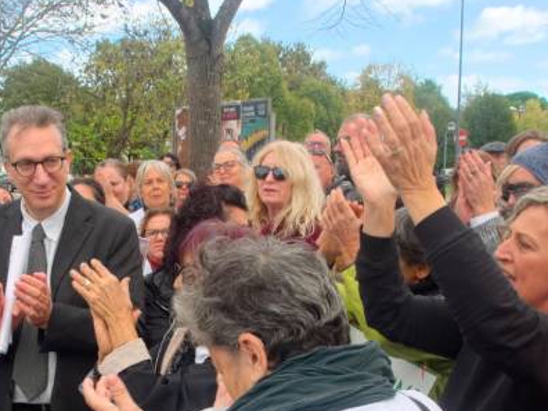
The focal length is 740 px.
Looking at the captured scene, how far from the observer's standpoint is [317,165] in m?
5.99

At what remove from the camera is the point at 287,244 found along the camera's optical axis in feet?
5.69

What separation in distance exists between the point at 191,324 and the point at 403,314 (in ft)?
2.71

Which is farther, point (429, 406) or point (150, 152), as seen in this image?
point (150, 152)

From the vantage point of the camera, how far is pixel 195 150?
7.89m

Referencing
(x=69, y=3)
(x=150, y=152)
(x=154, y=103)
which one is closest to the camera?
(x=69, y=3)

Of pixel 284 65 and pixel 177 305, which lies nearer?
pixel 177 305

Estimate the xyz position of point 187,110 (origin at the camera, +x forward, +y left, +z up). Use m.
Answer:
(8.78, 1.02, 1.13)

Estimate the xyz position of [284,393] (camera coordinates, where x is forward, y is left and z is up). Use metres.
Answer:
(1.38, -0.02, -0.36)

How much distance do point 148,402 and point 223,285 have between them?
0.59 m

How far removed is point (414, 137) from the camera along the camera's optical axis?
1.81m

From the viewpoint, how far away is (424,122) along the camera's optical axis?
1802 millimetres

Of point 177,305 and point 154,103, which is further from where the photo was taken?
point 154,103

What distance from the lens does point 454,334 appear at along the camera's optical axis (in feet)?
7.41

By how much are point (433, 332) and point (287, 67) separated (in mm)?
57807

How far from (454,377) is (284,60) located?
5809 cm

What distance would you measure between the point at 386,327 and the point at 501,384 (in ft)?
1.39

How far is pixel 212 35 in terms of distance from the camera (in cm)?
752

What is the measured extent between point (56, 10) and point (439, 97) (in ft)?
202

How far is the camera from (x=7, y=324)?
2.49 m

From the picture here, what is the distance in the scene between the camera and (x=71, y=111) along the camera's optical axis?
2684 centimetres

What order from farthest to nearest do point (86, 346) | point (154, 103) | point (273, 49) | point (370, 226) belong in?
point (273, 49)
point (154, 103)
point (86, 346)
point (370, 226)

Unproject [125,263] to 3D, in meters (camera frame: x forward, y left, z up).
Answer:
(2.79, 0.57, -0.22)
